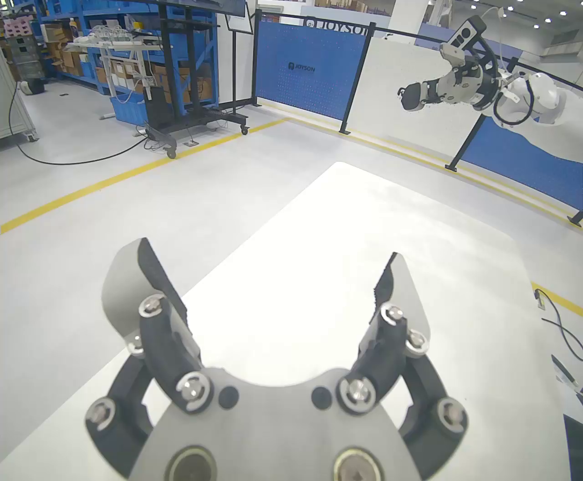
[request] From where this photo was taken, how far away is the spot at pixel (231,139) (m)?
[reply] 2.342 m.
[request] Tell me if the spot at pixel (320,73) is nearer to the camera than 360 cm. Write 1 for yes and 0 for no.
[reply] 1
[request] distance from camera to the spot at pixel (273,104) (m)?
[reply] 3.378 m.
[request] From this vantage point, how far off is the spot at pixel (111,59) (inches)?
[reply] 86.5 in.
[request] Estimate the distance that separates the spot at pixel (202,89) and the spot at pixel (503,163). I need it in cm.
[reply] 365.0 cm.
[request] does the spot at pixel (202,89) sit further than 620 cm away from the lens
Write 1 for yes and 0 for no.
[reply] 0
